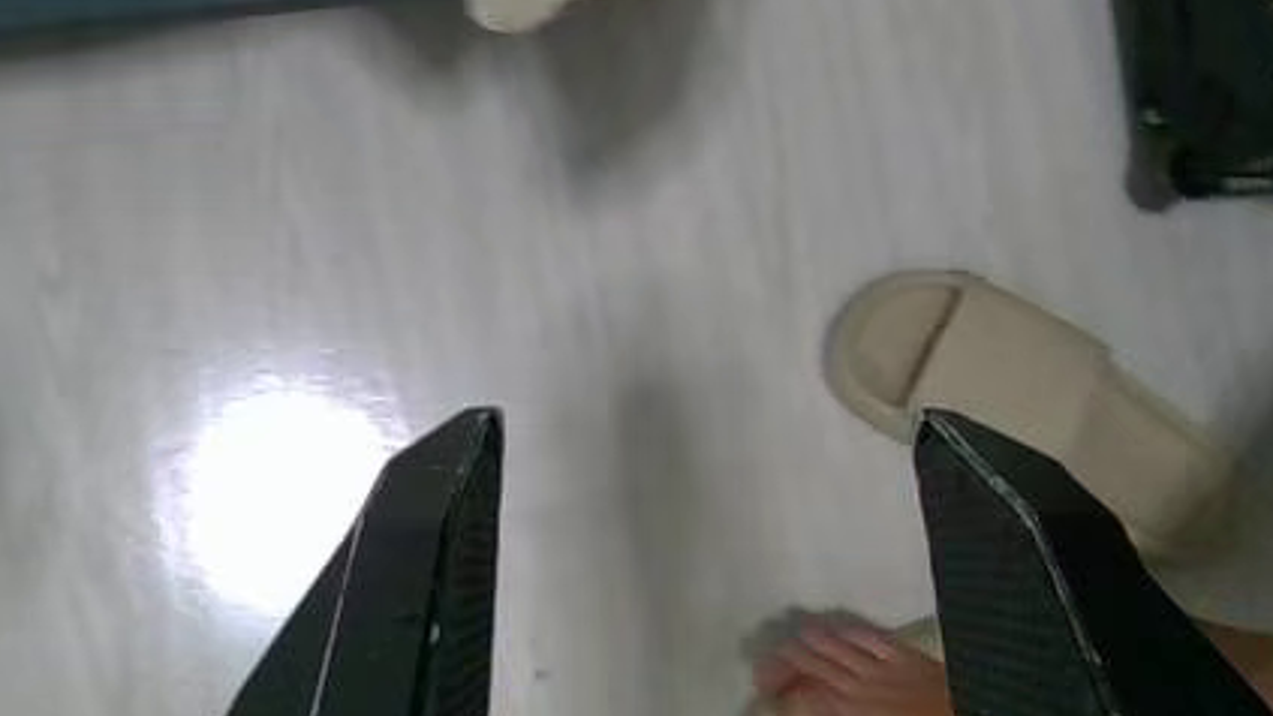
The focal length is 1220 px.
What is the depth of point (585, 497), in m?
0.708
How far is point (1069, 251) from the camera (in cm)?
78.3
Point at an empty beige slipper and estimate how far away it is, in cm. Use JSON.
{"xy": [1015, 395], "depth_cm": 71.5}
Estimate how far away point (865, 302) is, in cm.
73.8
